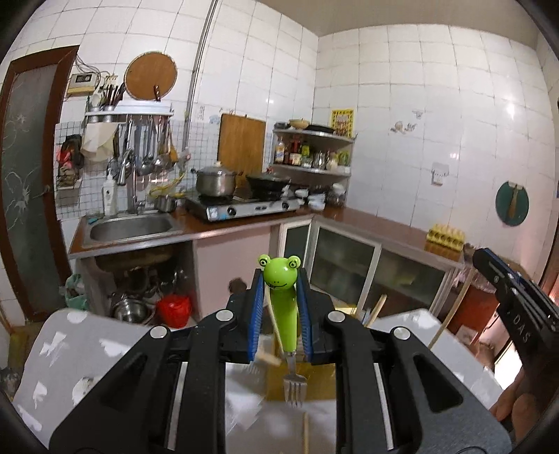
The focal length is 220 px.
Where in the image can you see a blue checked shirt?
No blue checked shirt in this image

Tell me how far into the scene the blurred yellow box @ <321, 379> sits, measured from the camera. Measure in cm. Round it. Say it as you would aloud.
Twenty-five centimetres

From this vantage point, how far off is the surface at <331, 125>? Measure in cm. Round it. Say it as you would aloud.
One hundred ninety-eight centimetres

